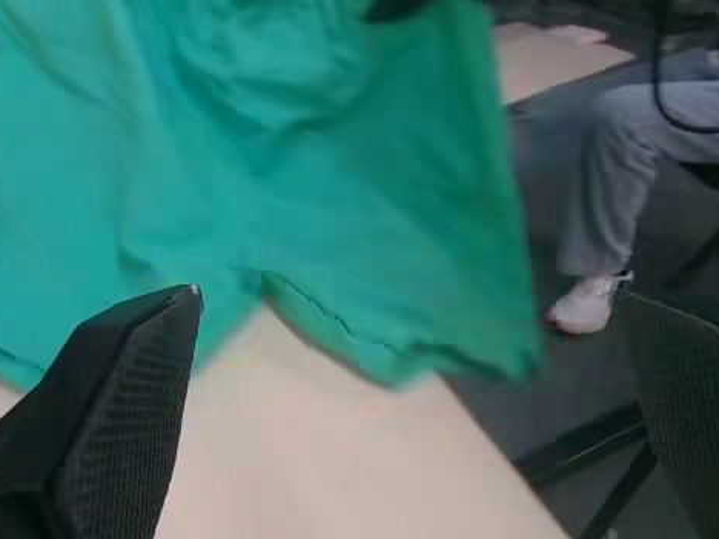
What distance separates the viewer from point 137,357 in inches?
2.95

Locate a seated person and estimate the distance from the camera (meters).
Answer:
(635, 169), 1.187 meters

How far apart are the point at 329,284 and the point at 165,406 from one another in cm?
26.1

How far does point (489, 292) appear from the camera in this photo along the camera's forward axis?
35.1 cm

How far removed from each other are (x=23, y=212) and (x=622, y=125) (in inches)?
42.67

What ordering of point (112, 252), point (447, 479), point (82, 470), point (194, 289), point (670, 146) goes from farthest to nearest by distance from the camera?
point (670, 146), point (112, 252), point (447, 479), point (194, 289), point (82, 470)

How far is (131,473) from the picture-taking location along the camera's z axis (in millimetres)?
72

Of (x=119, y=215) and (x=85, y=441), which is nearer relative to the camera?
(x=85, y=441)

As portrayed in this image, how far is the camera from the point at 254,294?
34.5 cm

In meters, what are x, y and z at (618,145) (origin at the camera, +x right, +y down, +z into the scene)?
(0.503, -0.243, 1.167)

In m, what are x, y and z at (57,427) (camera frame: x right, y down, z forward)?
(-0.031, 0.016, 0.062)

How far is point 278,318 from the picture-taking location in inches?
13.02

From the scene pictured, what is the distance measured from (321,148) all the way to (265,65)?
0.211 feet

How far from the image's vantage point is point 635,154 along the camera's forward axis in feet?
3.818

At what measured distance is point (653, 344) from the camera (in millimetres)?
90

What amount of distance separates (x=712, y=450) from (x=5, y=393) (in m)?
0.309

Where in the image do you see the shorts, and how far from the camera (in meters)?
(252,138), 0.401 meters

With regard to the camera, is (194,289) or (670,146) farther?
(670,146)

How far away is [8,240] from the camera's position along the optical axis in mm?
346
